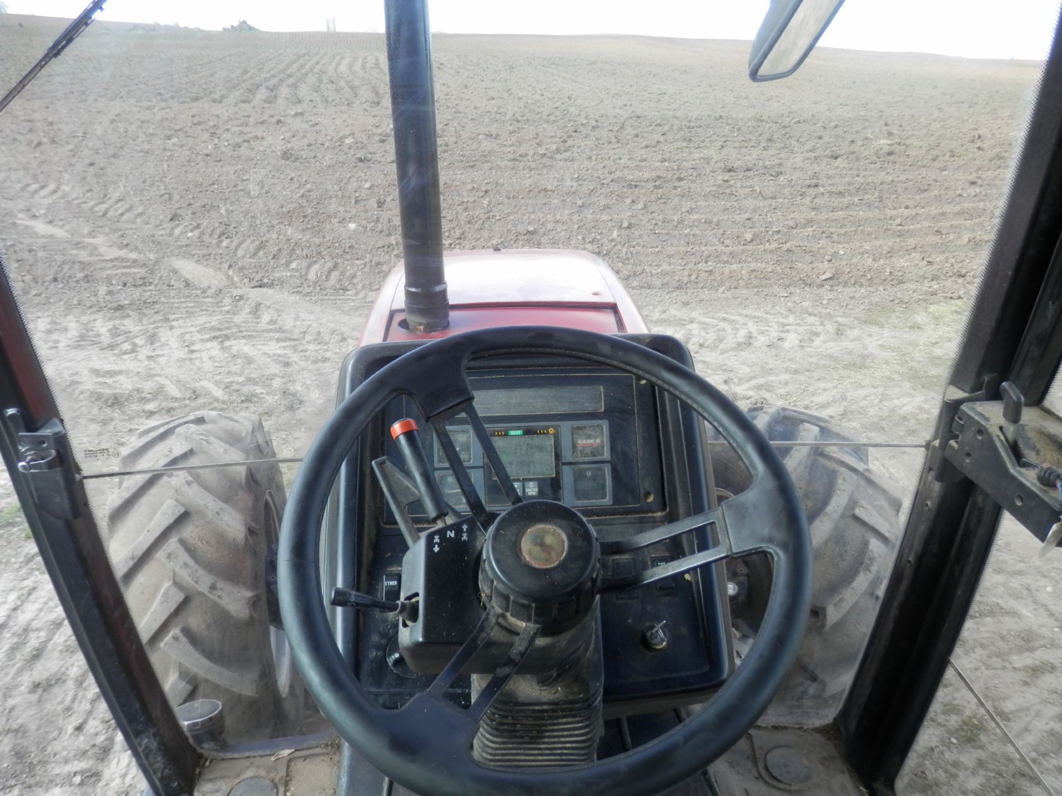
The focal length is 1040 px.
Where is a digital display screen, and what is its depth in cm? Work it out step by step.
Position in the image: (527, 454)
Endpoints: (491, 440), (556, 465)
Size in the image = √((556 - 491)² + (465 - 440)²) = 70 px
Real size ≈ 7.6 cm
Depth = focal length · real size / size in the image = 1040 · 7.6 / 70 = 112.9 cm
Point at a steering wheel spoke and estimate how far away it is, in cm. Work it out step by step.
Position in the image: (665, 535)
Endpoints: (601, 584), (725, 529)
Size in the image = √((725 - 601)² + (584 - 529)²) = 136 px
Real size ≈ 11.2 cm
Depth = focal length · real size / size in the image = 1040 · 11.2 / 136 = 85.6 cm
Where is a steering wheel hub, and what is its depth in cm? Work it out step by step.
Position in the image: (541, 566)
Endpoints: (532, 500), (549, 635)
Size in the image = √((549 - 532)² + (635 - 500)²) = 136 px
Real size ≈ 10.2 cm
Depth = focal length · real size / size in the image = 1040 · 10.2 / 136 = 78.0 cm
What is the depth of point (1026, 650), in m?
1.538
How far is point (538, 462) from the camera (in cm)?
113.6
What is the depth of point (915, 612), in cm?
111.4
